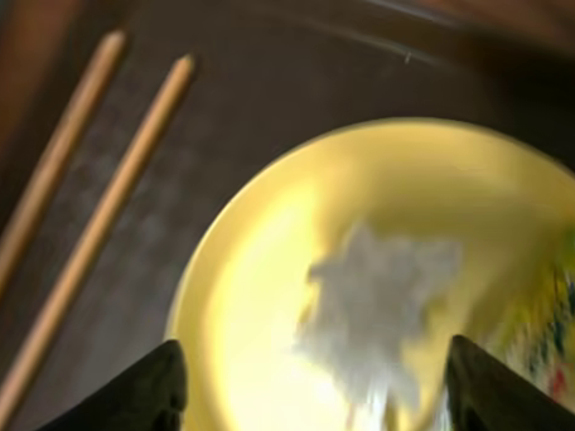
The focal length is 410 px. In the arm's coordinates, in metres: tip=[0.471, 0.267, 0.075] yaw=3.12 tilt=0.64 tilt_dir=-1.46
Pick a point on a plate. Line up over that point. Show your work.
Plate: at (425, 177)
Spot straight below the gripper: (326, 346)
Error right in the picture ~ 0.043 m
Error up in the picture ~ 0.072 m
Picture right, in the arm's axes = (cos(yaw), sin(yaw)) = (cos(3.12), sin(3.12)) = (-1.000, 0.022)
Picture up, in the arm's axes = (-sin(yaw), cos(yaw)) = (-0.022, -1.000)
Move = error right * picture right + error up * picture up = 0.043 * (-1.000, 0.022) + 0.072 * (-0.022, -1.000) = (-0.045, -0.071) m
Goal = tip + move = (0.471, 0.267) + (-0.045, -0.071) = (0.426, 0.196) m
Distance to move = sqrt((-0.045)**2 + (-0.071)**2) = 0.084 m
Lined up to begin with (within 0.02 m)? 0.084 >= 0.02, so no
